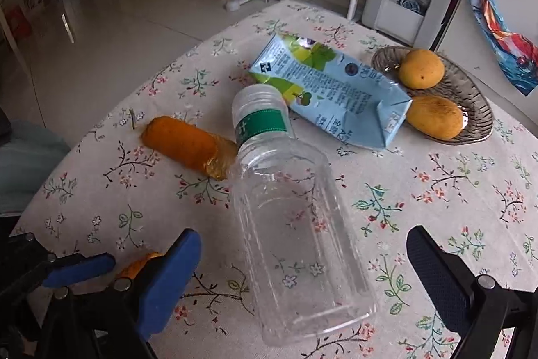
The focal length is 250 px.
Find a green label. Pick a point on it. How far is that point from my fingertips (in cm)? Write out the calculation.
Where the fingertips would meet: pixel (305, 230), depth: about 12.9 cm
Green label: pixel (261, 121), depth: about 15.2 cm
Forward = object depth - fingertip depth = 15.2 - 12.9 = 2.3 cm
Right of the fingertips: about -2.7 cm
Down from the fingertips: about -6.1 cm
Total distance = sqrt(forward^2 + right^2 + down^2) = sqrt(2.3^2 + (-2.7)^2 + (-6.1)^2) = 7.1 cm
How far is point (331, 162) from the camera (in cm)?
19.4
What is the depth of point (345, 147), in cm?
20.3
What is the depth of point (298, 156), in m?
0.13
